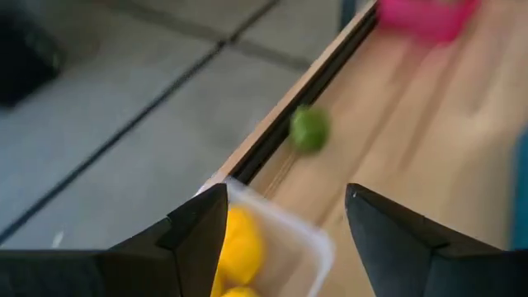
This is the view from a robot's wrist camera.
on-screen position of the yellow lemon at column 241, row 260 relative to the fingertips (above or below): below
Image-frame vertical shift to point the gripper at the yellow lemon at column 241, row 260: down
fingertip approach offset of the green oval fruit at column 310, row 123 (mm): 193
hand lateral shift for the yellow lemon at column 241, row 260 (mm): left 31
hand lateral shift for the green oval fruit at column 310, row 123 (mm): right 39
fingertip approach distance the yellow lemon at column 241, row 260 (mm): 81
